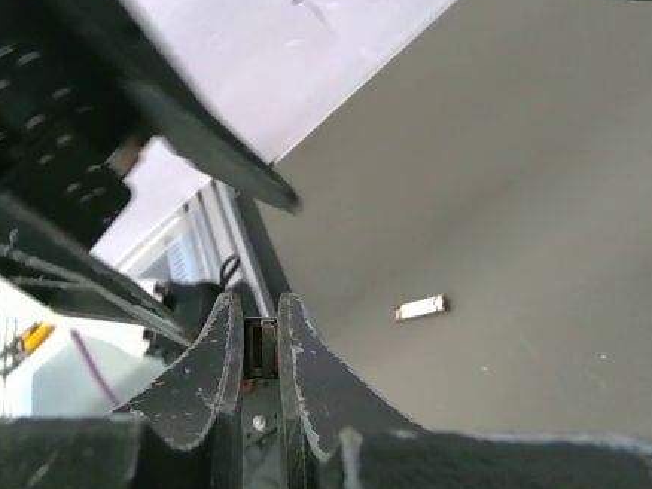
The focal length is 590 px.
1. Let me know whether the point at (225,75) is farther from the camera than 120 centimetres. Return a boolean.
False
2. which is nearer, the point at (302,405) or the point at (165,237)
The point at (302,405)
3. Estimate how far from the lens the point at (158,306) is. Answer in centimeters.
Roughly 18.9 centimetres
4. Which one is less deep in the scene, the point at (636,30) or the point at (524,2)?
The point at (636,30)
5. What's the camera depth reading for the point at (636,226)? Answer in centimeters.
Roughly 48.6 centimetres
6. What distance separates the point at (158,306) from the point at (636,30)? Answer in centimeters.
Roughly 55.2 centimetres
7. How far is the point at (302,405) located from the point at (225,75)? Answer in centimeters.
Roughly 74.2 centimetres
